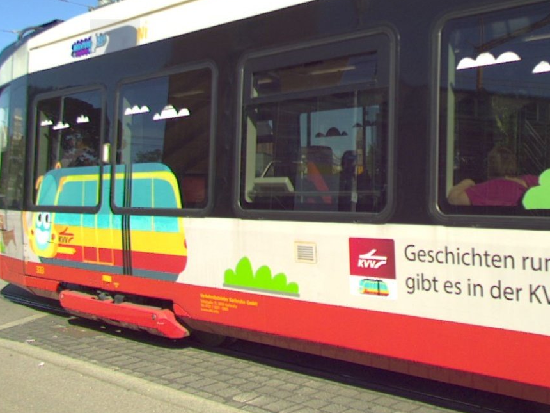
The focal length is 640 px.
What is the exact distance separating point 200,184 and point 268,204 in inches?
33.7

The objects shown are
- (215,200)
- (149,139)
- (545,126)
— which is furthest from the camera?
(149,139)

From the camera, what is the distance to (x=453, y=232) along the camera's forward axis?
3670 mm

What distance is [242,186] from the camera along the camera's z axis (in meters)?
5.02

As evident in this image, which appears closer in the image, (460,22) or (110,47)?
(460,22)

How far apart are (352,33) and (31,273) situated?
196 inches

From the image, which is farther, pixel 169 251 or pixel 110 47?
pixel 110 47

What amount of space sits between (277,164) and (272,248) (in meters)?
0.61

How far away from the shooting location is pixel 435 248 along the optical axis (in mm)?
3739

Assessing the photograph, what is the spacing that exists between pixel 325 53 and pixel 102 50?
2.95 m

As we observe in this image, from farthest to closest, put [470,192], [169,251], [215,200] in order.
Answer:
1. [169,251]
2. [215,200]
3. [470,192]

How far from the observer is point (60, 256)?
6966 millimetres

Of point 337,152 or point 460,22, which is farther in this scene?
point 337,152

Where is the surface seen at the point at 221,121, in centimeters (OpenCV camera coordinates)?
(-72, -115, 896)

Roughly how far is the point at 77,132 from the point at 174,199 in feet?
8.29

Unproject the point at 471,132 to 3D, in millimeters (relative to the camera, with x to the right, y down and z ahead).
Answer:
(1130, -413, 3571)

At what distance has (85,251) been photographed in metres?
6.67

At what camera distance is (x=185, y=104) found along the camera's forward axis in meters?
5.48

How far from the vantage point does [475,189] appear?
11.8 feet

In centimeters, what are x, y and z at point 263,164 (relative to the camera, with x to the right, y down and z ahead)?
(-8, -31, 475)

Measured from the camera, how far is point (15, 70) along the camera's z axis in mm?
8120

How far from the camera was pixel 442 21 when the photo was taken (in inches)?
152

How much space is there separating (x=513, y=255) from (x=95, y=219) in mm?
4349
